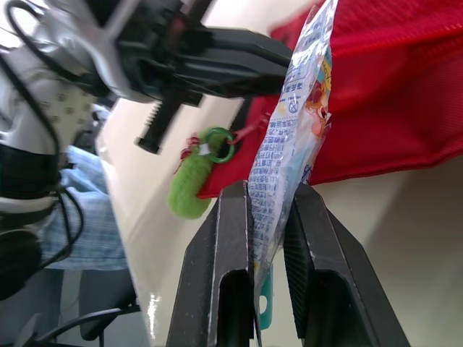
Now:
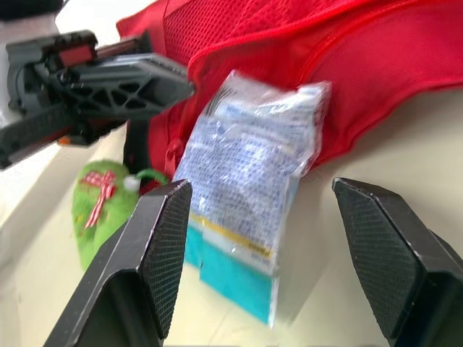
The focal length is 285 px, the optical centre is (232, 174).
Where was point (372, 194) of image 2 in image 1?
on the gripper
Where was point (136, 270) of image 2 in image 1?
on the gripper
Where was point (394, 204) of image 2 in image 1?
on the gripper
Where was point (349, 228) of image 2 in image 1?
on the gripper
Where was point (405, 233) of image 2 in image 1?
on the gripper
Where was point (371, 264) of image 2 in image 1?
on the gripper
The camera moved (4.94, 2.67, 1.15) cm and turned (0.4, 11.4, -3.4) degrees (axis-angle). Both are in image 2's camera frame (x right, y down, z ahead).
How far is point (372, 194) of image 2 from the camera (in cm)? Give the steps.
Match in image 1: it moves with the camera, so can't triangulate
Depth by eye ~ 7.9 cm
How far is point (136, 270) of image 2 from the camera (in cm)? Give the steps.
Match in image 1: it moves with the camera, so can't triangulate
Depth by eye ~ 5.6 cm
